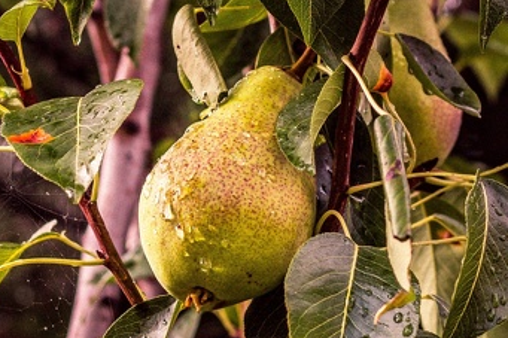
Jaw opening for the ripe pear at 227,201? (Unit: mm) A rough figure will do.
66 millimeters
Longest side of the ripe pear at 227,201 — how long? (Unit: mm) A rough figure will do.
97 millimeters
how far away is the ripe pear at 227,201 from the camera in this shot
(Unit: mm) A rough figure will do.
643 millimeters
